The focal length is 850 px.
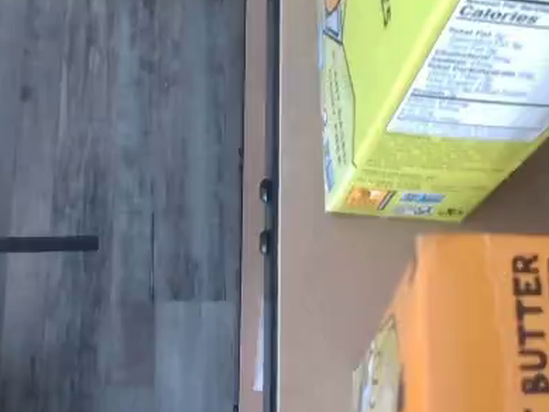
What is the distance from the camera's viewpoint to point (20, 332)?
98.8cm

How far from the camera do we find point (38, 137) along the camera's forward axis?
1073mm

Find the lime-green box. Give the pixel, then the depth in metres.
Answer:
(486,51), 0.186 metres

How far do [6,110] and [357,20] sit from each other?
3.010 ft

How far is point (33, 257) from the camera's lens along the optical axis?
3.345 ft

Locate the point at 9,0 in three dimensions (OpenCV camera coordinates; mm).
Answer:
(-340, -262, 1138)

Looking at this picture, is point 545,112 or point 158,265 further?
point 158,265

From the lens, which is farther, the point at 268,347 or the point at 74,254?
the point at 74,254

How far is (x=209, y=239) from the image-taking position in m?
1.038

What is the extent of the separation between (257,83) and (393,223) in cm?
76.4

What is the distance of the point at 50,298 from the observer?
100.3 centimetres

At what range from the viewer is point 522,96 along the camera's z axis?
204 millimetres

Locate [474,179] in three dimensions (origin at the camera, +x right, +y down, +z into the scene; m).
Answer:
(0.061, -0.008, 0.256)

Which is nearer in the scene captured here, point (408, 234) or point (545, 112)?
point (545, 112)

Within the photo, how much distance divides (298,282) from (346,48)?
0.079 metres

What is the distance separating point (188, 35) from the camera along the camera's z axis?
3.718 feet

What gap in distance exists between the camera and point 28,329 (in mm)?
990

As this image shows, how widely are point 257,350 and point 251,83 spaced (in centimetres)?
33.3
